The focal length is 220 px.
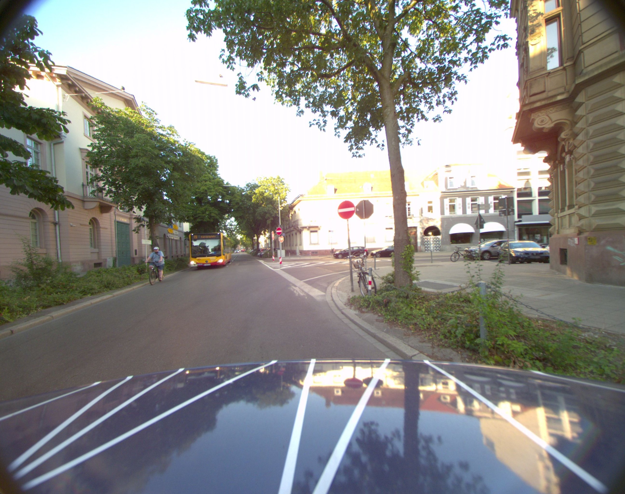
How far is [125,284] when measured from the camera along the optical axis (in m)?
10.3

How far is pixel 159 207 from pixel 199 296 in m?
9.29

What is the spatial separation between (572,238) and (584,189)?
1.59 meters

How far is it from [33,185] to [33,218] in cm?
1274

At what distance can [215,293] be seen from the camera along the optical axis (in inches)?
323

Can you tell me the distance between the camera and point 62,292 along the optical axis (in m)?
7.62

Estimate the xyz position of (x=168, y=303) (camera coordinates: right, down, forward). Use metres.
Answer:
(-4.64, 1.73, 7.04)

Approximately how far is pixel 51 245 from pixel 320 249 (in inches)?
998

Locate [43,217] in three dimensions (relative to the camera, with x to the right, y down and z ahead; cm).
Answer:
(-1685, -200, 1370)

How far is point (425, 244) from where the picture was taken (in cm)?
3521

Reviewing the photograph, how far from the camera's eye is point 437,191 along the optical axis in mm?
30363

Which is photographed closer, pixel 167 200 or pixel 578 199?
pixel 578 199

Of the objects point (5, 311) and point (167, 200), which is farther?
point (167, 200)

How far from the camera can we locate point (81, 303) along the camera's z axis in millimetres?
7335

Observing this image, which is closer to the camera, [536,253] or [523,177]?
[536,253]

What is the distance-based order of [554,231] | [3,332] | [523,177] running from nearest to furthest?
[3,332] → [554,231] → [523,177]

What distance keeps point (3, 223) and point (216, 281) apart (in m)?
11.2

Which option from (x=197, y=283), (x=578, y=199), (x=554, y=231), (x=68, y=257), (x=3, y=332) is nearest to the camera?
(x=3, y=332)

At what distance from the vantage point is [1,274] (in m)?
10.9

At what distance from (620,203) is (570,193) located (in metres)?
1.92

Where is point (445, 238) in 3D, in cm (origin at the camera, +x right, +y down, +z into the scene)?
(1857, -157, 3080)

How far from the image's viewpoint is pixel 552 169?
779cm

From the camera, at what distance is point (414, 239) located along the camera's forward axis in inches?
1235
